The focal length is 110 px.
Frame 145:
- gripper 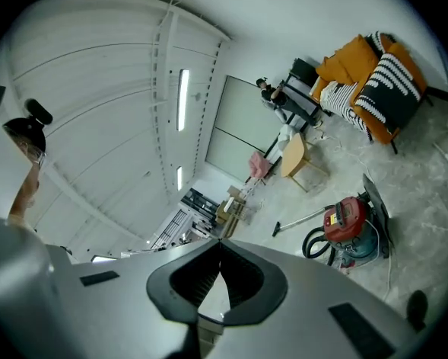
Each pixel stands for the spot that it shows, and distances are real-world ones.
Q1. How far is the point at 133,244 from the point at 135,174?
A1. 2.73 m.

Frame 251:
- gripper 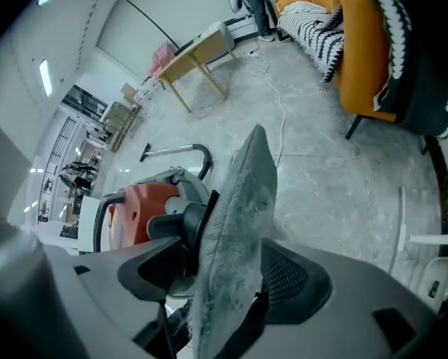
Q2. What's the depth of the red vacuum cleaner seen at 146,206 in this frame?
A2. 0.12 m.

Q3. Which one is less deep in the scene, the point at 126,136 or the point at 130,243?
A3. The point at 130,243.

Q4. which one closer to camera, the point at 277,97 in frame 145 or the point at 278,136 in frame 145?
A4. The point at 277,97 in frame 145.

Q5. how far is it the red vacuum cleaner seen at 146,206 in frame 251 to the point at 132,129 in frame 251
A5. 3.48 m.

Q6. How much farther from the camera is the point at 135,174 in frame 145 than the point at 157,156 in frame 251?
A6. 1.04 m.

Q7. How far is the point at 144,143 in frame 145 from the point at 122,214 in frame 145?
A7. 1.77 m.

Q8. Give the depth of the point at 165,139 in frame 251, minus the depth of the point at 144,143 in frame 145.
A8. -0.89 m.

